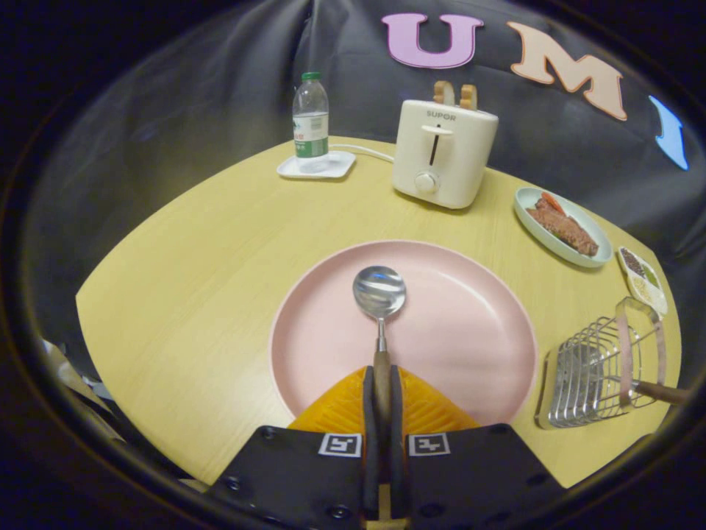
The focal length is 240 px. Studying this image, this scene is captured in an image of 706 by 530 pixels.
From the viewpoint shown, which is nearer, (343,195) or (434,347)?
(434,347)

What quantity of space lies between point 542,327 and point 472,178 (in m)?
0.231

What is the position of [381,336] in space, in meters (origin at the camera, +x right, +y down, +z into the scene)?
(0.020, 0.060, 0.171)

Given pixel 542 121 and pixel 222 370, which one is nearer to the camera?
pixel 222 370

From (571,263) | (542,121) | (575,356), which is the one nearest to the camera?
(575,356)

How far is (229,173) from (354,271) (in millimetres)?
444

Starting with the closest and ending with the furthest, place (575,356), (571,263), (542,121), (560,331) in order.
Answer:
(575,356)
(560,331)
(571,263)
(542,121)

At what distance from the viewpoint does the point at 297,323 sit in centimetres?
18.6

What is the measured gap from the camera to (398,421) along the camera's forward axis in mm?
77

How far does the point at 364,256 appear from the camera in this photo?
23.1cm

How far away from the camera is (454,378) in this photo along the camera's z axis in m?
0.154

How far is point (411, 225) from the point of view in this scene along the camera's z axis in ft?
0.970

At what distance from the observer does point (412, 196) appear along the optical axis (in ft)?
1.102

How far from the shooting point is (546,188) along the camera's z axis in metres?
0.453

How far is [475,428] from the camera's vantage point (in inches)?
2.24

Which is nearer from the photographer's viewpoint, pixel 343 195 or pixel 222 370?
pixel 222 370

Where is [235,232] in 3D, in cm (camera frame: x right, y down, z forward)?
(-16.1, -5.0, 29.9)

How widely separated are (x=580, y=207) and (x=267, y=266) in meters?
0.683

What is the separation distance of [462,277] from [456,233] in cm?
9.2

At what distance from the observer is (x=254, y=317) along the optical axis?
0.681ft

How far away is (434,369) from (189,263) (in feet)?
1.019

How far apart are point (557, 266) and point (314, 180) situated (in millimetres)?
413

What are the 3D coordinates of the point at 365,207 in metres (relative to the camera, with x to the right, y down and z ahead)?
(0.015, -0.093, 0.328)
